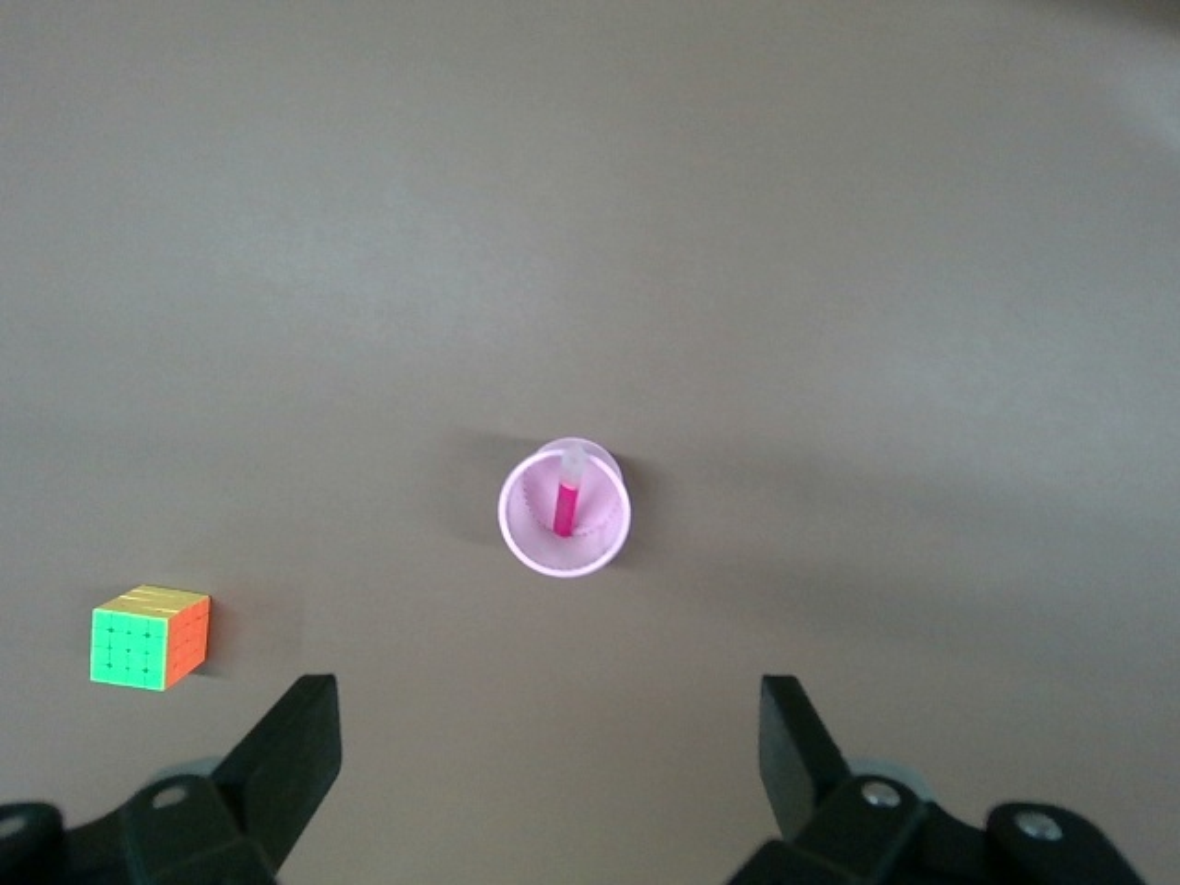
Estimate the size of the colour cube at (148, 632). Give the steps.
Actual size ~ 8.4 cm
Edges: (144, 689), (153, 586)
Size in the image = sqrt((153 - 144)**2 + (689 - 586)**2) = 103 px
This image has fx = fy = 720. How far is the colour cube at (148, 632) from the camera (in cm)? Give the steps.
Depth = focal length * actual size / size in the image = 720 * 8.4 / 103 = 58.7 cm
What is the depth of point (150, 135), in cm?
55.5
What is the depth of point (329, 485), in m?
0.589
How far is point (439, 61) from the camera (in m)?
0.543
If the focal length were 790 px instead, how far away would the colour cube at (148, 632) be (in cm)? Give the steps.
Depth = focal length * actual size / size in the image = 790 * 8.4 / 103 = 64.4 cm
